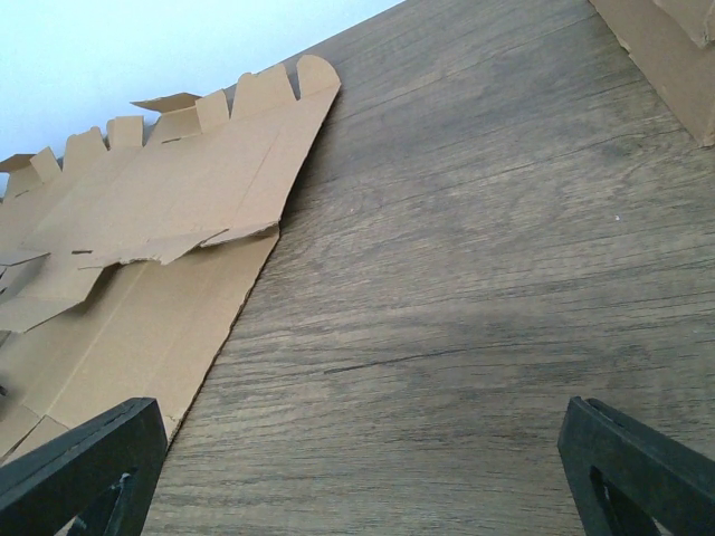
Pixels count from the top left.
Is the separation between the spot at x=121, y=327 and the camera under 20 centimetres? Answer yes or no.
No.
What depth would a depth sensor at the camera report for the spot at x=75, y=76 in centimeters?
~57.1 centimetres.
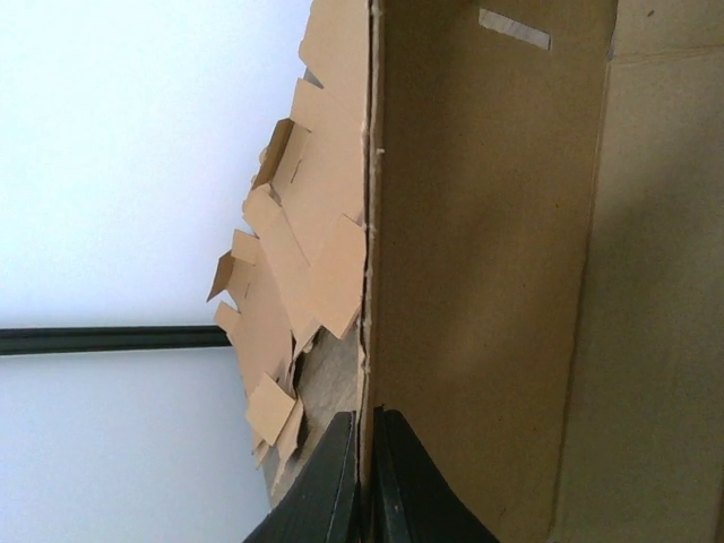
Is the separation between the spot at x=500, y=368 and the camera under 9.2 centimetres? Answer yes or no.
No.
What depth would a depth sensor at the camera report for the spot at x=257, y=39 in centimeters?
~49.1 centimetres.
